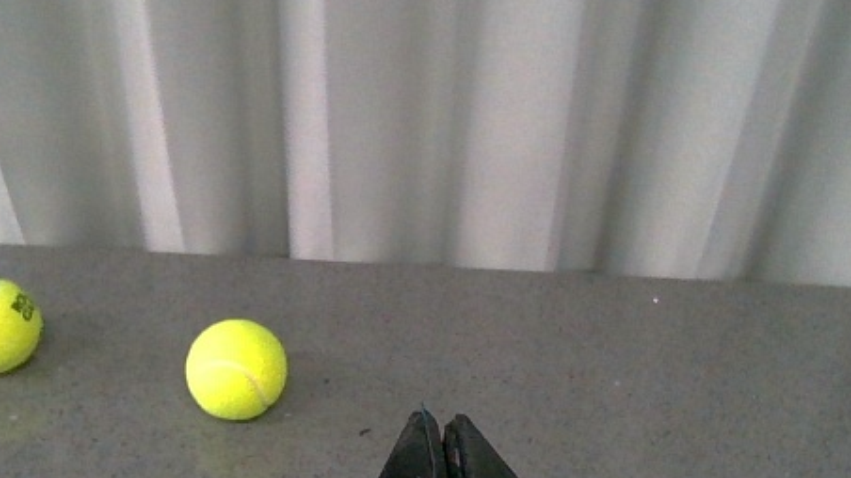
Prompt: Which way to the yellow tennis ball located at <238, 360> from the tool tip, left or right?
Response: Left, as far as I can tell.

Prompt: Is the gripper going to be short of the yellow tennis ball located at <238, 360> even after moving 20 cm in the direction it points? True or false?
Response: True.

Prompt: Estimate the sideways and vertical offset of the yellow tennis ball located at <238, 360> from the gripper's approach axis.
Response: Shift 8.9 cm to the left and 22.6 cm down.

